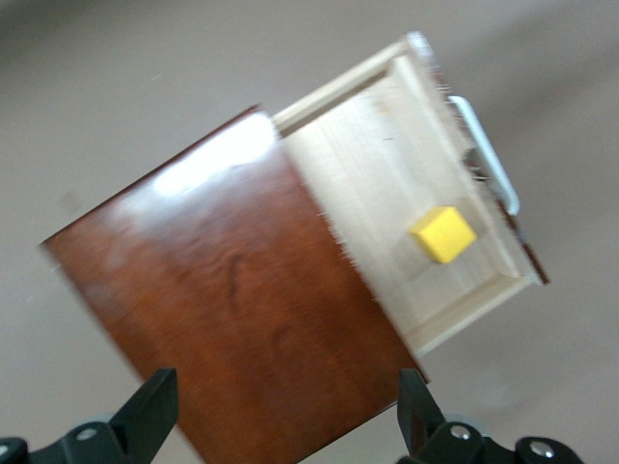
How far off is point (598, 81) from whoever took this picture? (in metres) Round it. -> Looks like 0.57 metres.
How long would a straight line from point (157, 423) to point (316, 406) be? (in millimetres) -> I'd say 298 millimetres.
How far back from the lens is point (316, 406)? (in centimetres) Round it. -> I'd say 40 centimetres.
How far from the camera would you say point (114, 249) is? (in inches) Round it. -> About 15 inches.
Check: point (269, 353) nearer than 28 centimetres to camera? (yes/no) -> No.
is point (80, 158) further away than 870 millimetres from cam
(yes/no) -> No.
